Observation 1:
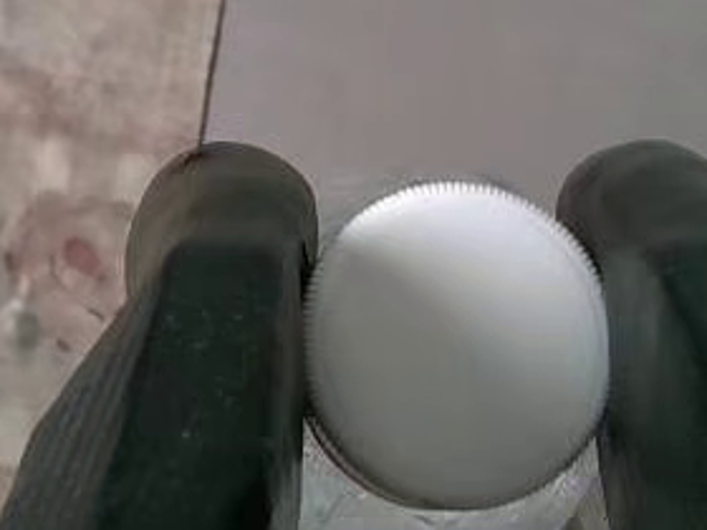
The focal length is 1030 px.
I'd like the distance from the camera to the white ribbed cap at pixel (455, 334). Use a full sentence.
Seen from the camera, the white ribbed cap at pixel (455, 334) lies at a depth of 8.2 cm.

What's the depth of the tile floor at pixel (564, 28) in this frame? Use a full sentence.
Looking through the camera, the tile floor at pixel (564, 28) is about 63.1 cm away.

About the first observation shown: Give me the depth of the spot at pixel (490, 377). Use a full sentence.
The camera is separated from the spot at pixel (490, 377) by 8.1 cm.

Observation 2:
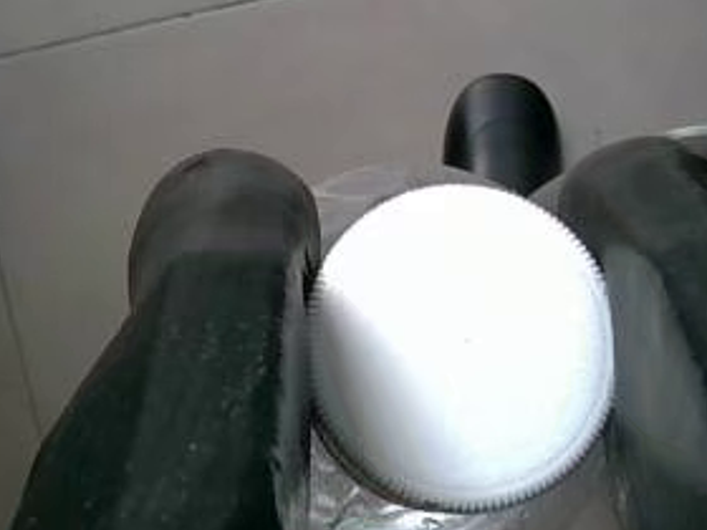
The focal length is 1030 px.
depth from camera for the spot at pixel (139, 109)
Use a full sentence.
The estimated depth of the spot at pixel (139, 109) from the camera is 66.1 cm.

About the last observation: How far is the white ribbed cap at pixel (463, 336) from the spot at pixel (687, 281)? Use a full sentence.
A straight line from the white ribbed cap at pixel (463, 336) to the spot at pixel (687, 281) would be 2.0 cm long.

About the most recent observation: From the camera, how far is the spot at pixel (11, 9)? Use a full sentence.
The z-distance from the camera to the spot at pixel (11, 9) is 65.8 cm.

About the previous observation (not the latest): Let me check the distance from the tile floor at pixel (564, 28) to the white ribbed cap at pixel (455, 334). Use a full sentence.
The distance from the tile floor at pixel (564, 28) to the white ribbed cap at pixel (455, 334) is 58.3 cm.

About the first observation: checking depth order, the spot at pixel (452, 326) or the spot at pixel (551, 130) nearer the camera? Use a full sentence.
The nearer to the camera, of the spot at pixel (452, 326) and the spot at pixel (551, 130), is the spot at pixel (452, 326).

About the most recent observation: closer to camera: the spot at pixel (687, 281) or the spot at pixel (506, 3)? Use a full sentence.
Comparing the spot at pixel (687, 281) and the spot at pixel (506, 3), the smaller distance from the camera belongs to the spot at pixel (687, 281).

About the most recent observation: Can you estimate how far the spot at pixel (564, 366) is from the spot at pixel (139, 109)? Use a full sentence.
The spot at pixel (139, 109) and the spot at pixel (564, 366) are 60.6 cm apart.

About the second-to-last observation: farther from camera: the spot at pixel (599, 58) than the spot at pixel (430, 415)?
Yes

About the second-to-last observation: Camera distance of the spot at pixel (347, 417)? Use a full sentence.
From where the picture was taken, the spot at pixel (347, 417) is about 8.1 cm away.

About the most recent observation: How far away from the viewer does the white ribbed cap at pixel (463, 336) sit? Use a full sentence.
The estimated depth of the white ribbed cap at pixel (463, 336) from the camera is 8.6 cm.

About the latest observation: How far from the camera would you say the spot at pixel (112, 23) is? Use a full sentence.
In camera coordinates, the spot at pixel (112, 23) has a depth of 65.2 cm.

